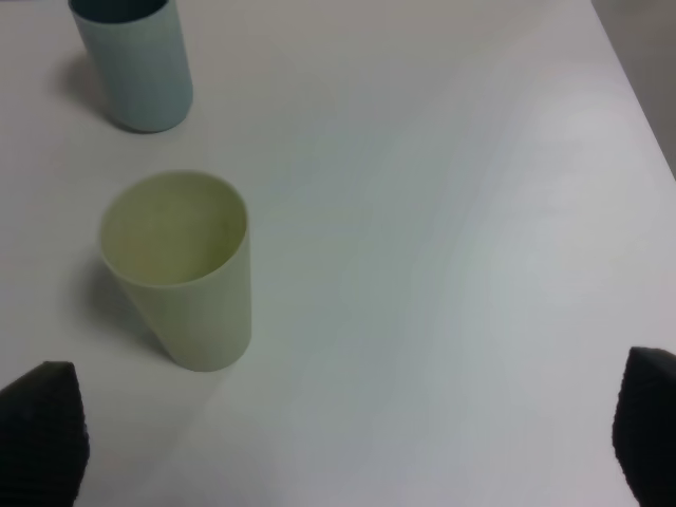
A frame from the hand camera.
From the camera, how far is pixel (612, 196)? Maybe 19.8 inches.
how much behind pixel (242, 350) is pixel (192, 97) Close to 4.8 inches.
Please identify which of pixel (628, 344) and pixel (117, 267) is nearest the camera. Closer: pixel (117, 267)
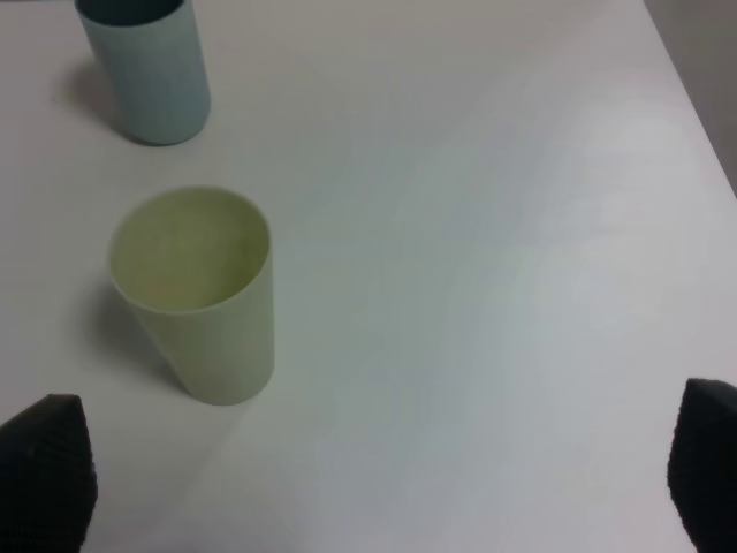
From the camera, how far is pixel (146, 377)? Maybe 16.1 inches.
how much behind pixel (489, 536) is pixel (632, 350) Close to 2.8 inches.
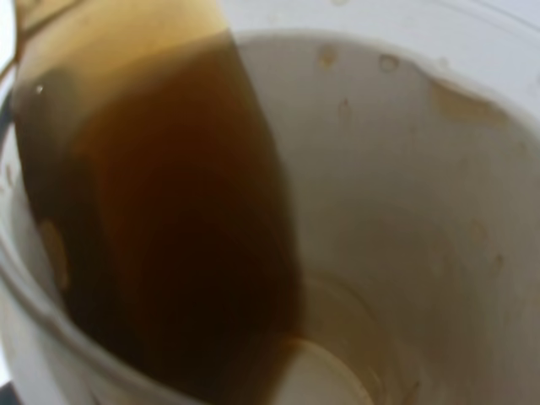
From the camera, how far is pixel (472, 281)? Maybe 7.5 inches.
